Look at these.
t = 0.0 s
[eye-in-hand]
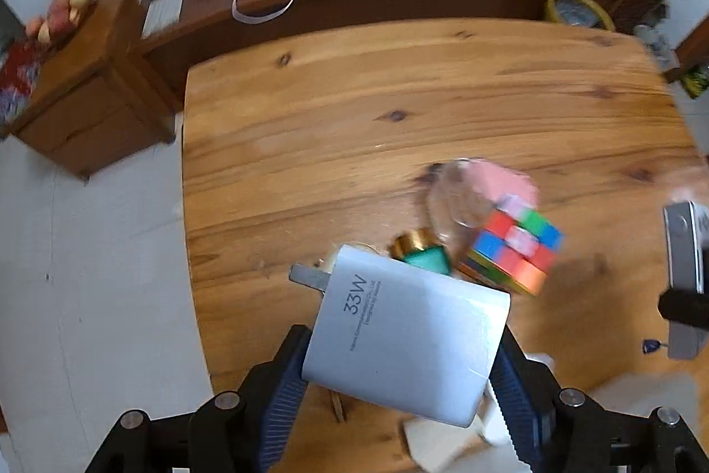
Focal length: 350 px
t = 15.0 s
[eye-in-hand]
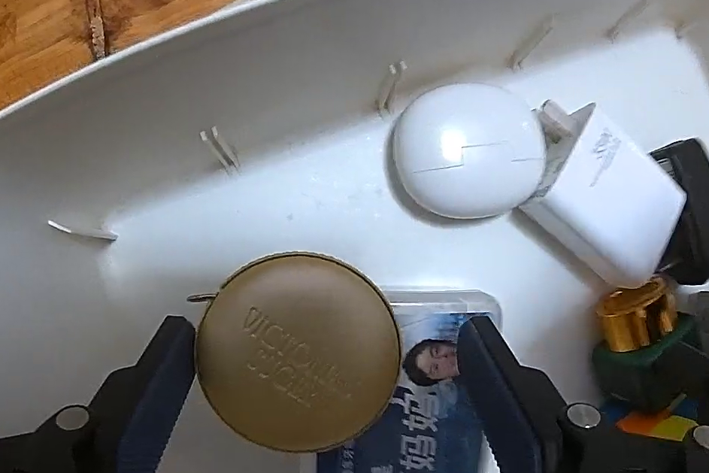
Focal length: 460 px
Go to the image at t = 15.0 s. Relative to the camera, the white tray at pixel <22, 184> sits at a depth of 4 in.
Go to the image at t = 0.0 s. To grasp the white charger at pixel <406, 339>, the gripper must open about 2 in.
